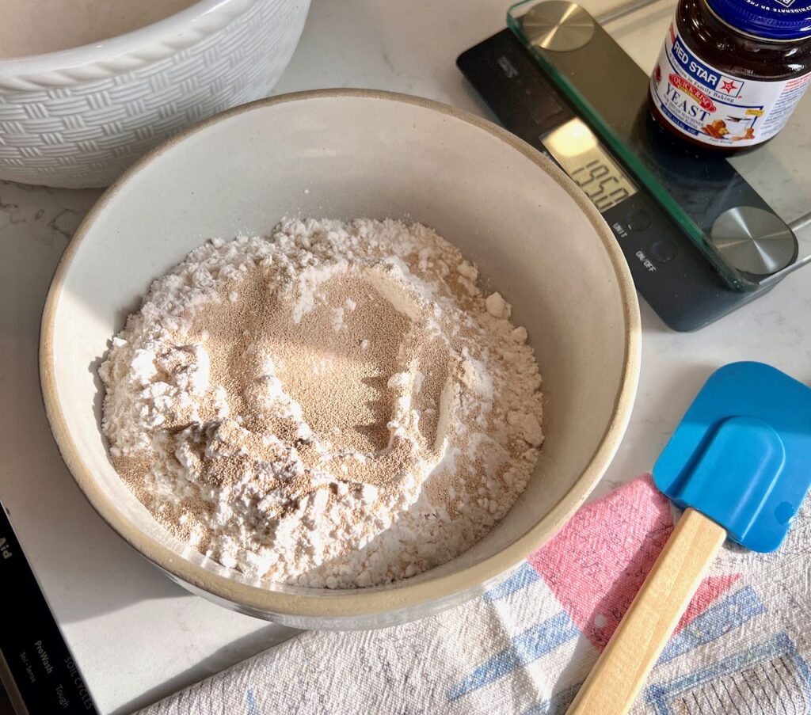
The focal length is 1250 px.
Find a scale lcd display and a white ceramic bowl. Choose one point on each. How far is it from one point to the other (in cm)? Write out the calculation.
Scale lcd display: pixel (588, 165), depth ≈ 55.4 cm
White ceramic bowl: pixel (356, 183), depth ≈ 51.7 cm
Offset in the image plane ≈ 10.3 cm
Depth offset = 55.4 - 51.7 = 3.7 cm
Straight-line distance = √(offset in the image plane² + depth offset²) = √(10.3² + 3.7²) = 10.9 cm
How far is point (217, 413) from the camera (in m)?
0.459
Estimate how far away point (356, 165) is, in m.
0.512
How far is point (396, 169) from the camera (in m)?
0.511
